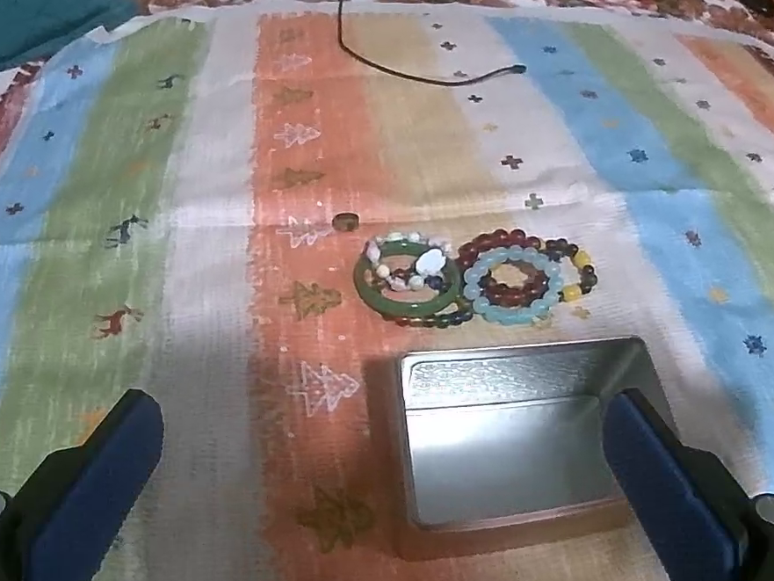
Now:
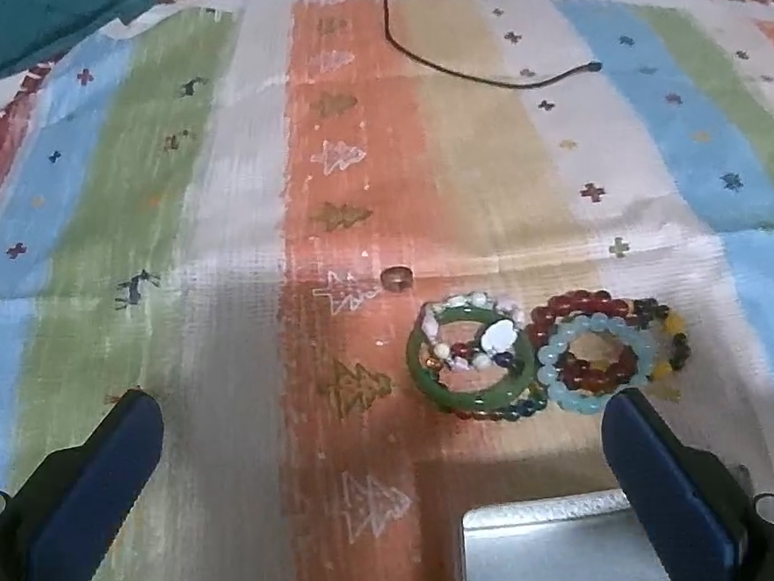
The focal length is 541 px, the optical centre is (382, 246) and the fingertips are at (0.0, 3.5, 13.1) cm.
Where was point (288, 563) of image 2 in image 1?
[254, 435]
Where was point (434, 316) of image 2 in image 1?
[377, 248]
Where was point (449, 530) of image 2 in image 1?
[393, 409]
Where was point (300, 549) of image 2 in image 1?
[265, 423]
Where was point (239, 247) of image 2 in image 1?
[214, 198]
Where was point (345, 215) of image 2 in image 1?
[302, 176]
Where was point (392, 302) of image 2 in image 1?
[341, 239]
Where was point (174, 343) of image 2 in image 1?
[157, 273]
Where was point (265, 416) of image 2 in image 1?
[236, 322]
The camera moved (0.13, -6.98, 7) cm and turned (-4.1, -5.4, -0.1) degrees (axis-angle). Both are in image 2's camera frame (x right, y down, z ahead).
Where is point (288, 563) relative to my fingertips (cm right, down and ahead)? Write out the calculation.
In image 1: (254, 435)
Lens distortion: too large to triangulate
Estimated depth ≈ 23.1 cm
Right of the camera ≈ -4.6 cm
Down from the camera ≈ 15.7 cm
From the fingertips = (right, down, depth) - fingertips = (-4.6, 15.7, 23.1) - (0.0, 3.5, 13.1) = (-4.6, 12.2, 10.0) cm
Is that point where the fingertips would close? no
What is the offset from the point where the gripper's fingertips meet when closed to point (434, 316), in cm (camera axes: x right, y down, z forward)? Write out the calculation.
In image 1: (377, 248)
Lens distortion: small
Without the rotation = (377, 248) rotated by (4.1, 5.4, 0.1) degrees = (428, 209)
Parallax in y = 209 - 316 = -107 px
Pixels from centre = 209 - 246 = -37 px
Depth = (focal length × move down - pixels from centre × move ahead) / parallax = (541 × (-6.98) - (-37) × 7) / (-107) = (-3776.18 - (-259)) / (-107) = -3517.18 / (-107) = 32.9 cm
Right of the camera = (x - centre x) × depth / focal length = (434 - 382) × 32.9 / 541 = 3.2 cm
Down from the camera = (y - centre y) × depth / focal length = (316 - 246) × 32.9 / 541 = 4.3 cm
From the fingertips = (right, down, depth) - fingertips = (3.2, 4.3, 32.9) - (0.0, 3.5, 13.1) = (3.2, 0.8, 19.8) cm
Is that point where the fingertips would close? no
